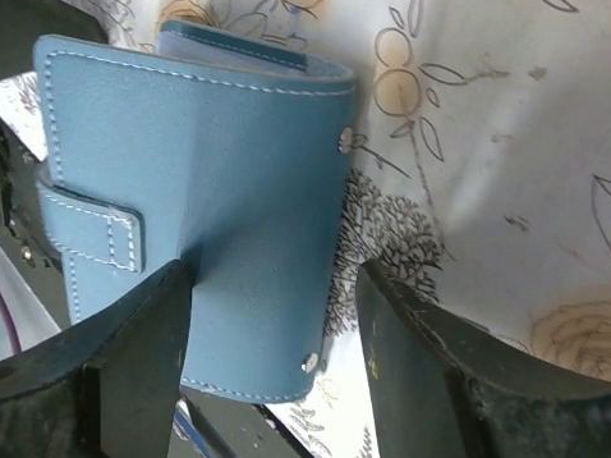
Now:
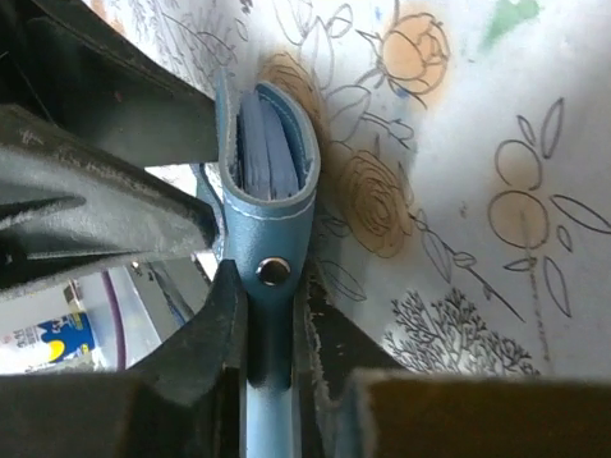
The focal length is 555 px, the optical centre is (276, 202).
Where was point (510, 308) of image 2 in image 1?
[398, 170]
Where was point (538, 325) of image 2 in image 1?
[420, 176]
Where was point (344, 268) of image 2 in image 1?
hidden
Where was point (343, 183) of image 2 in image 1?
hidden
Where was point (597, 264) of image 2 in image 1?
[457, 110]
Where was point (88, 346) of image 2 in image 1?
out of view
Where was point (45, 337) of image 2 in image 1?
out of view
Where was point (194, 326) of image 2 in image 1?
on the gripper
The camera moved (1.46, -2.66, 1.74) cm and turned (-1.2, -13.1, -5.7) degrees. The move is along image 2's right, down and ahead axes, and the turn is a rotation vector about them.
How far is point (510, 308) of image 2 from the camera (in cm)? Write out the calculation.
Match in image 1: (398, 170)
Lens distortion: small
Corrected for the turn = (398, 170) rotated by (1.2, 13.1, 5.7) degrees = (544, 175)
Parallax in y = 175 - 308 = -133 px
Pixels from centre = 175 - 202 = -27 px
Depth = (focal length · move down - pixels from centre · move ahead) / parallax = (555 · (-2.66) - (-27) · 1.74) / (-133) = (-1476.3 - (-46.98)) / (-133) = -1429.32 / (-133) = 10.7 cm
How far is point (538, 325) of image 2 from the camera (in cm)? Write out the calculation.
Match in image 1: (420, 176)
Lens distortion: small
Corrected for the turn = (420, 176) rotated by (1.2, 13.1, 5.7) degrees = (569, 184)
Parallax in y = 184 - 325 = -141 px
Pixels from centre = 184 - 202 = -18 px
Depth = (focal length · move down - pixels from centre · move ahead) / parallax = (555 · (-2.66) - (-18) · 1.74) / (-141) = (-1476.3 - (-31.32)) / (-141) = -1444.98 / (-141) = 10.2 cm
